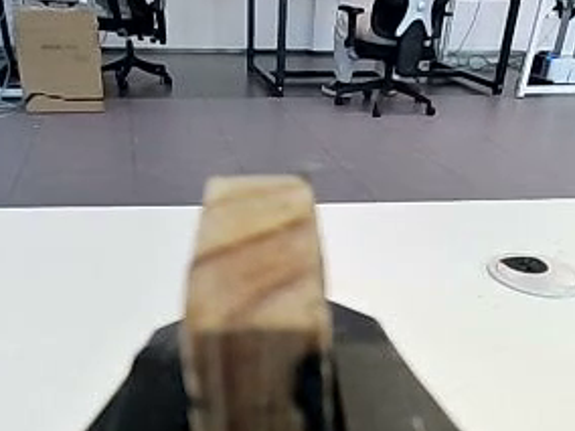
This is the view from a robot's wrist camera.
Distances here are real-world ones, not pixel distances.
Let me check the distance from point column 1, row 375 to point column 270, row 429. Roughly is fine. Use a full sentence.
The direct distance between point column 1, row 375 and point column 270, row 429 works out to 271 mm.
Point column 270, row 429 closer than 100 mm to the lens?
Yep
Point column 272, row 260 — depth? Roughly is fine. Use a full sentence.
Point column 272, row 260 is at a depth of 68 mm.
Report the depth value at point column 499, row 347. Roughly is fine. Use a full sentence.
The camera depth at point column 499, row 347 is 350 mm.
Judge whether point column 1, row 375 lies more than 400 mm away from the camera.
Nope
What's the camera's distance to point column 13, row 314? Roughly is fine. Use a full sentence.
From the viewpoint of this photo, point column 13, row 314 is 338 mm away.
